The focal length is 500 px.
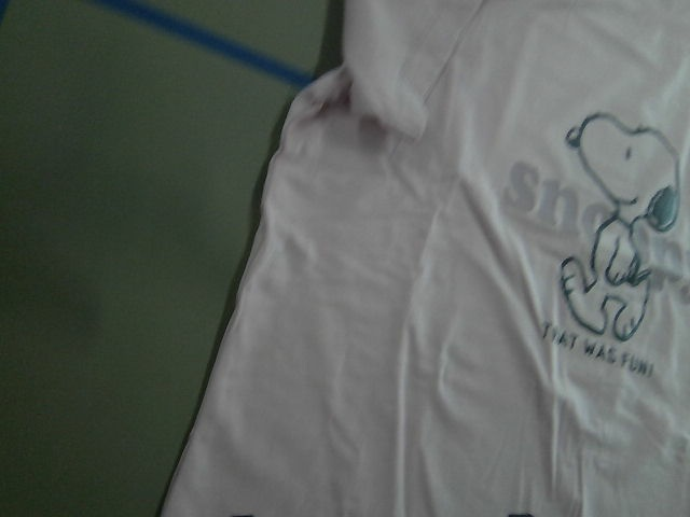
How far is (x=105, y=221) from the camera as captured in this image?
234 millimetres

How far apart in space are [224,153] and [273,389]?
12.5 centimetres

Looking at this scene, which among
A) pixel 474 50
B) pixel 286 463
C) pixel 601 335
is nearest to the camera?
pixel 286 463

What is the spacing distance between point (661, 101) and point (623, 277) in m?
0.146

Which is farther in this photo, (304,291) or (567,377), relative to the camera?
(567,377)

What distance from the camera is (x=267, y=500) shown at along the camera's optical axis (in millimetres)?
257

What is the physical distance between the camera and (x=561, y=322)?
33.8cm

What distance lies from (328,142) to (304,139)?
1.4 cm

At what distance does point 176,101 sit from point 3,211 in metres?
0.093

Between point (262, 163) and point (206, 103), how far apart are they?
4.0cm

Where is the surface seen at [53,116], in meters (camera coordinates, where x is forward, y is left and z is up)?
(0.228, 0.133, 0.066)

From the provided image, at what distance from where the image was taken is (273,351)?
0.261 meters

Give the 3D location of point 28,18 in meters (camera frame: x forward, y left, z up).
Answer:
(0.226, 0.144, 0.110)

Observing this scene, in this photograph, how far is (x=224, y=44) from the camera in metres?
0.260

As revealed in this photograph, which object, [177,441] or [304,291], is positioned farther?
[304,291]

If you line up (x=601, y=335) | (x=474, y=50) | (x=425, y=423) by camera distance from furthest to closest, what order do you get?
(x=601, y=335) → (x=474, y=50) → (x=425, y=423)

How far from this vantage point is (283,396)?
262 millimetres

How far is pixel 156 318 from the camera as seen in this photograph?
24.1cm

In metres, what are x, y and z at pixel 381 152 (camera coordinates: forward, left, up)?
(0.290, -0.021, 0.063)

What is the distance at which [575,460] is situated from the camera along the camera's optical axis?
338 millimetres

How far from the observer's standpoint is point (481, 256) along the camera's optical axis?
314 millimetres

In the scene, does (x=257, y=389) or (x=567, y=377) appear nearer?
(x=257, y=389)

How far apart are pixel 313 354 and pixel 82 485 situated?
0.122 meters
